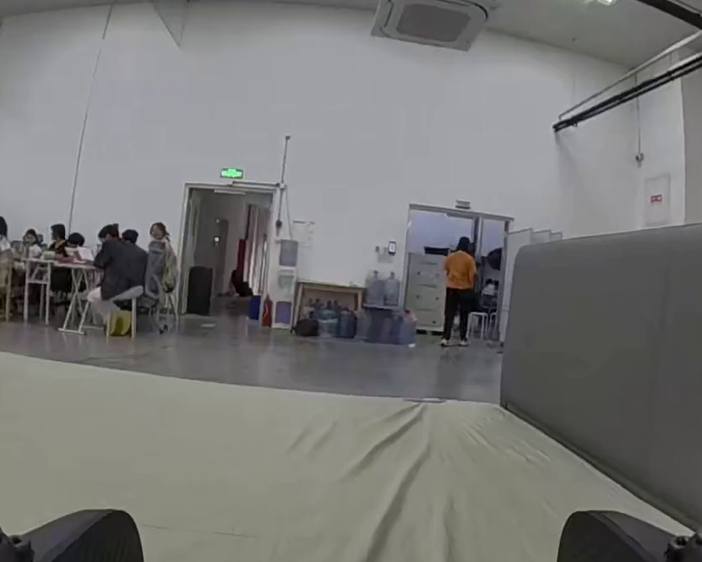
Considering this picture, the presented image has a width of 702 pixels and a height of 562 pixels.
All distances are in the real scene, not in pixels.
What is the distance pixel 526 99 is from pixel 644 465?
7939 millimetres

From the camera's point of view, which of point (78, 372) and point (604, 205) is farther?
point (604, 205)

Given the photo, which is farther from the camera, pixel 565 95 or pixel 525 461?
pixel 565 95

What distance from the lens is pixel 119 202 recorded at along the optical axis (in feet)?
22.656

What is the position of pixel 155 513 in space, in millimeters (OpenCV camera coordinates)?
(-275, 324, 585)

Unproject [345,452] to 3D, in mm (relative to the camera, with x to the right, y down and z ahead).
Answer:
(-10, 345, 926)

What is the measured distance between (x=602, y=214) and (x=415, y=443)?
7.940 m

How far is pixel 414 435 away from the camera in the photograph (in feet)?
3.490

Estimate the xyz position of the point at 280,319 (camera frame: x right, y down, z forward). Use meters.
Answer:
(-1.022, 0.552, 6.923)

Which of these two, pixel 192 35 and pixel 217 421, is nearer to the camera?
pixel 217 421

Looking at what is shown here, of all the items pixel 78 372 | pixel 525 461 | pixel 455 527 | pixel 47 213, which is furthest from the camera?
pixel 47 213

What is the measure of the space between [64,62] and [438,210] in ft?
22.433

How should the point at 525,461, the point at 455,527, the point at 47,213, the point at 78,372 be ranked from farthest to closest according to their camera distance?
1. the point at 47,213
2. the point at 78,372
3. the point at 525,461
4. the point at 455,527

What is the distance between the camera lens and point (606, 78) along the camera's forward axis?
297.21 inches

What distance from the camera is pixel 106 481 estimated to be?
0.649 meters

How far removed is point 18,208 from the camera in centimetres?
671.5

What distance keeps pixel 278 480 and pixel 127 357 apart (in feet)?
11.519

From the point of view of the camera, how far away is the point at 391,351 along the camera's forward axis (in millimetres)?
5982

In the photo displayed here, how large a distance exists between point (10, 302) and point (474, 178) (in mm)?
6869

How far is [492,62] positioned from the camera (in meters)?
7.402

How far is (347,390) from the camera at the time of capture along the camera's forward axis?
3658mm

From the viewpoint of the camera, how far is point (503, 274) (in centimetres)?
740.6

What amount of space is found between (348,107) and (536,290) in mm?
6578
